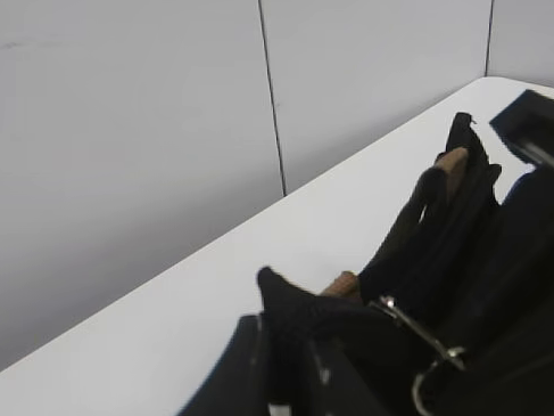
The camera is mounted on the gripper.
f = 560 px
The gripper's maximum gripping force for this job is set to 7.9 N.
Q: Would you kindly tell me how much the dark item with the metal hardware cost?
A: I'm sorry, but I can't tell its price from the photo.
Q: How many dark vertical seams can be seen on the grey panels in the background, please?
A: Two
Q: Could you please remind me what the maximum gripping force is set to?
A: The maximum gripping force is set to 7.9 N.
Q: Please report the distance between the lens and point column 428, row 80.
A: 73.3 centimeters
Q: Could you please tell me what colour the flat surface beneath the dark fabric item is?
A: White
